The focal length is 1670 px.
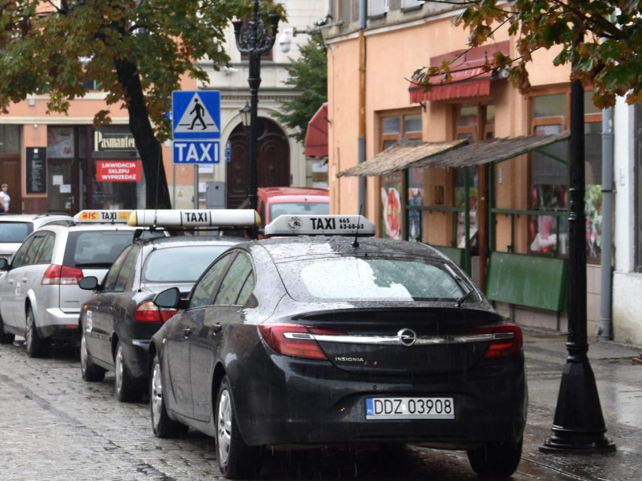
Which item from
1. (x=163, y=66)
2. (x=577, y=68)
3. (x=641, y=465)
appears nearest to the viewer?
(x=577, y=68)

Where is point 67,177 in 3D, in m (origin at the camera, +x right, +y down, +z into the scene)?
(-7.44, -1.86, 48.59)

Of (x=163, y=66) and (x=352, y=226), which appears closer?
(x=352, y=226)

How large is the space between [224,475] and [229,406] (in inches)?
16.9

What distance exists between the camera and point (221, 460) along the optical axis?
9.46 metres

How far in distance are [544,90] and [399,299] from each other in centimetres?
1171

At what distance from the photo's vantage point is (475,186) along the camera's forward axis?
72.8 feet

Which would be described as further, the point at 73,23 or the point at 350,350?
the point at 73,23

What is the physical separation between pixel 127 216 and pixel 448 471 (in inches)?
339

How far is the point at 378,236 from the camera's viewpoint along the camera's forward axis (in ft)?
88.1

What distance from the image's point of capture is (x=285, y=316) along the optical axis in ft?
28.9

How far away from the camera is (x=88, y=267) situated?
56.3 ft

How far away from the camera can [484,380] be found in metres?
8.88

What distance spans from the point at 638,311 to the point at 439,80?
16.9 feet

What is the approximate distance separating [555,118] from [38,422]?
9901mm

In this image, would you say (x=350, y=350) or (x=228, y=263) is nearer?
(x=350, y=350)

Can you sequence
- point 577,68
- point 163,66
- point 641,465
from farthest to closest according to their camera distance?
point 163,66
point 641,465
point 577,68

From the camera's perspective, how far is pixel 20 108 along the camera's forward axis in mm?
47484

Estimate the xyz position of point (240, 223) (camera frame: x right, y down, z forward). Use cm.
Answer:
(-83, -17, 1709)

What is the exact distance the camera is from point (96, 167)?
48.4 metres

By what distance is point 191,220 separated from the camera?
659 inches

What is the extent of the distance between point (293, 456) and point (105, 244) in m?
7.48

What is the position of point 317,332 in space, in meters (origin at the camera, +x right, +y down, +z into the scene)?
(-0.02, 0.48, 8.71)
